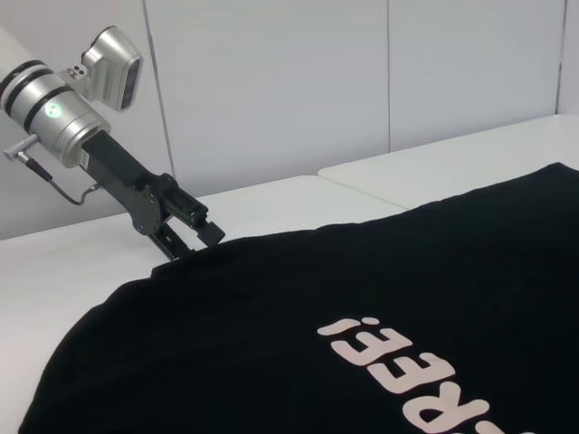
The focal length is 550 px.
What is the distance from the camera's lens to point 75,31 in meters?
0.726

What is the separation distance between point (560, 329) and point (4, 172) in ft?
2.214

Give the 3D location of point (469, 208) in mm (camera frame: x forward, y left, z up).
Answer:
(650, -206, 11)

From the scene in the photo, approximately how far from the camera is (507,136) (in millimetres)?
991

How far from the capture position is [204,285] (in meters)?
0.493

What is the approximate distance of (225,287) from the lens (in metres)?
0.491

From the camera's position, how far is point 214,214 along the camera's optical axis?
0.717 metres

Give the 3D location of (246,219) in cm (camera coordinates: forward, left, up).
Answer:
(69.1, 6.2, -0.2)

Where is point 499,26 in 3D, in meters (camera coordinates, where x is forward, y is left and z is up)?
(1.009, -0.373, 0.349)

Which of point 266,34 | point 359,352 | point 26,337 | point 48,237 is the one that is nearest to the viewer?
point 359,352

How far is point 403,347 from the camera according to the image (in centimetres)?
38.6

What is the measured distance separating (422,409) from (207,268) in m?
0.264

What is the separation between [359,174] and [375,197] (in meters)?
0.120

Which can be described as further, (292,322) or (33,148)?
(33,148)

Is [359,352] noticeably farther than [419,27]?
No

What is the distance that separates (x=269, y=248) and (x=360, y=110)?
0.452 meters

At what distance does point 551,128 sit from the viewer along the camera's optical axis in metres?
1.023

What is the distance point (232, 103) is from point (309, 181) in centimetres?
16.9

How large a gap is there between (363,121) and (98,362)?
2.193 feet

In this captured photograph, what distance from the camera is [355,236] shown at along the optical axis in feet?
1.939

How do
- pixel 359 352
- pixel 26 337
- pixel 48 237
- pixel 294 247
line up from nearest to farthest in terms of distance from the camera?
pixel 359 352 → pixel 26 337 → pixel 294 247 → pixel 48 237

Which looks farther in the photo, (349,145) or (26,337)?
(349,145)

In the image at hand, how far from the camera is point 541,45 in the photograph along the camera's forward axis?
1060mm
